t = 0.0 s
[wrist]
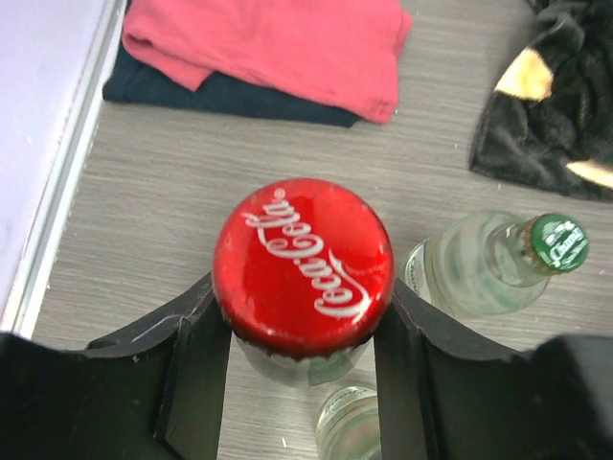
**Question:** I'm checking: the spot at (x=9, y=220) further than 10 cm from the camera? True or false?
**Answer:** True.

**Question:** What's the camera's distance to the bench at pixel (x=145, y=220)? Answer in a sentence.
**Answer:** The bench at pixel (x=145, y=220) lies at roughly 33.5 cm from the camera.

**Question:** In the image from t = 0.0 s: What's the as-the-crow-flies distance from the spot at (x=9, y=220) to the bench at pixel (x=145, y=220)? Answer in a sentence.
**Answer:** Measured point to point, the spot at (x=9, y=220) and the bench at pixel (x=145, y=220) are 12.9 cm apart.

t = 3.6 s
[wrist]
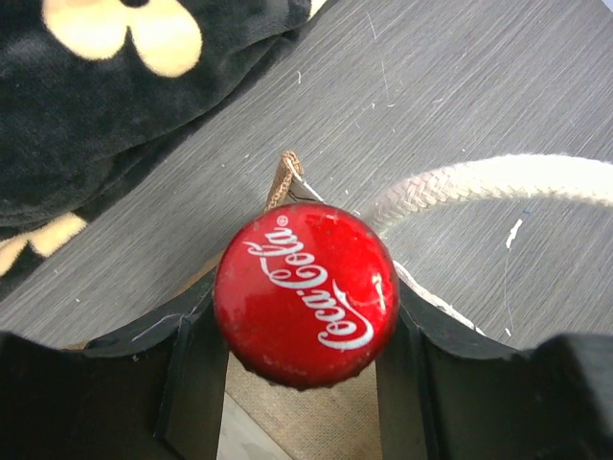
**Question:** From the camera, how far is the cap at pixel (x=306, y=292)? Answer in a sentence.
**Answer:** Seen from the camera, the cap at pixel (x=306, y=292) lies at a depth of 8.9 cm.

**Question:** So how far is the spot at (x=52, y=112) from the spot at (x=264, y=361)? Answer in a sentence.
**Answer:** The vector from the spot at (x=52, y=112) to the spot at (x=264, y=361) has a length of 20.5 cm.

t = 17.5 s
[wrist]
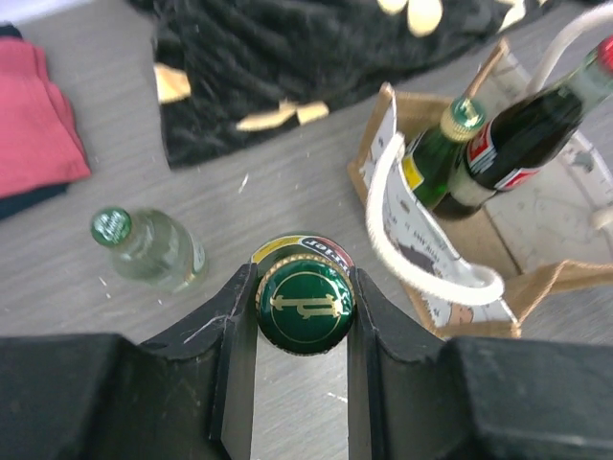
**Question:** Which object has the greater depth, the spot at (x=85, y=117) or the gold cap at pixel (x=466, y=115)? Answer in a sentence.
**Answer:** Out of the spot at (x=85, y=117) and the gold cap at pixel (x=466, y=115), the one further from the camera is the spot at (x=85, y=117).

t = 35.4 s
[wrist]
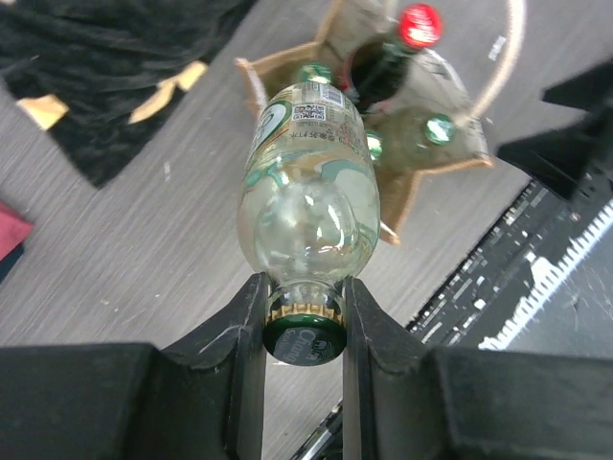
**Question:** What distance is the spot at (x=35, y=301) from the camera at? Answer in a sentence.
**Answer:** From where the picture was taken, the spot at (x=35, y=301) is about 47.2 cm away.

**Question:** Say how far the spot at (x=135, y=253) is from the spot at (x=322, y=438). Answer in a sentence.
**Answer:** The distance separating the spot at (x=135, y=253) and the spot at (x=322, y=438) is roughly 36.5 cm.

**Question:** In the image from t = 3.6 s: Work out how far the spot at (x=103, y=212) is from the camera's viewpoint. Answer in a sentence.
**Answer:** The spot at (x=103, y=212) sits 29.3 cm from the camera.

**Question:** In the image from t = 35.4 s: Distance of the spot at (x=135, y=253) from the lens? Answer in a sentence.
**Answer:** The estimated depth of the spot at (x=135, y=253) from the camera is 47.5 cm.

